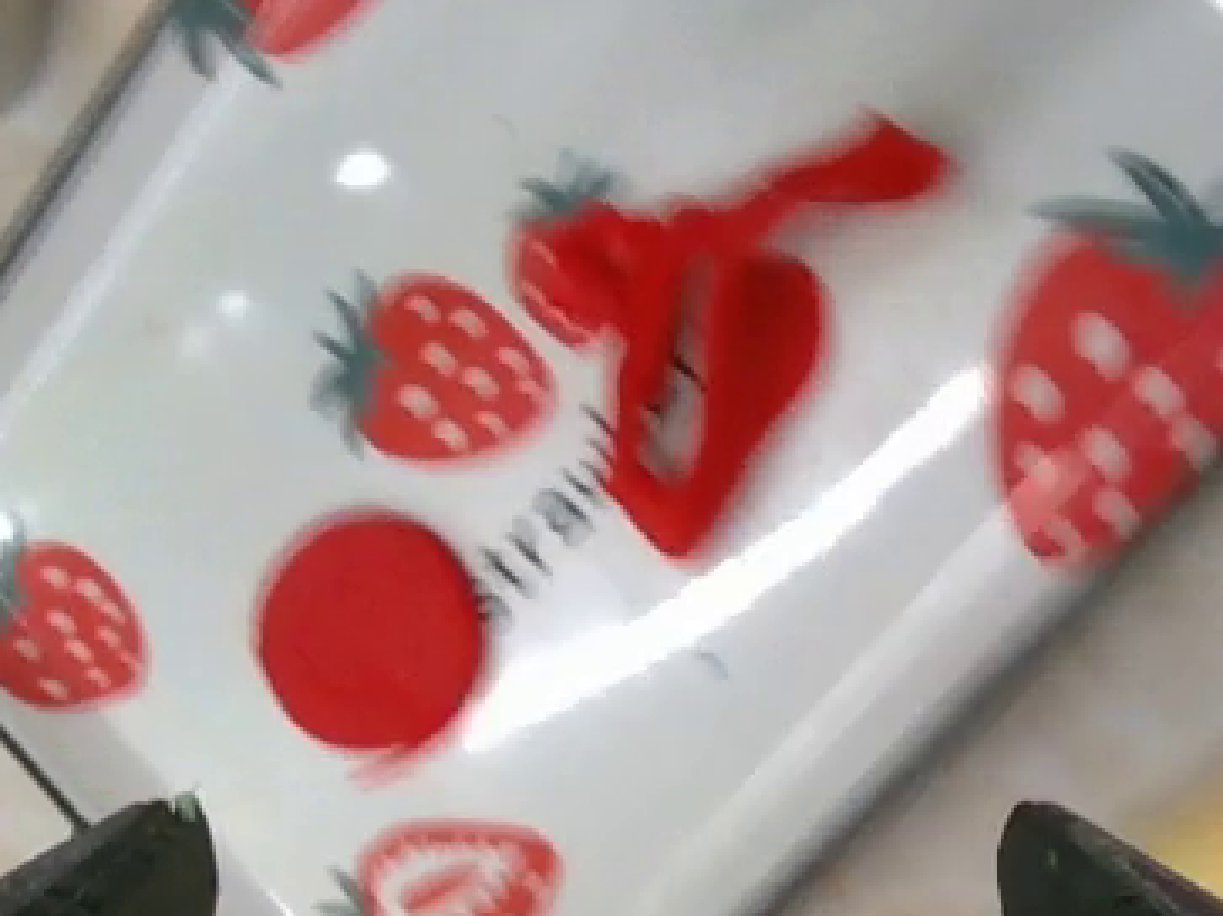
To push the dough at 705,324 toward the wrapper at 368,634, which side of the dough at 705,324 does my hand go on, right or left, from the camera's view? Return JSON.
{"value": "right"}
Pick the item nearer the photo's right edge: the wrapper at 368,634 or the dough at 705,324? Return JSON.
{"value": "the dough"}
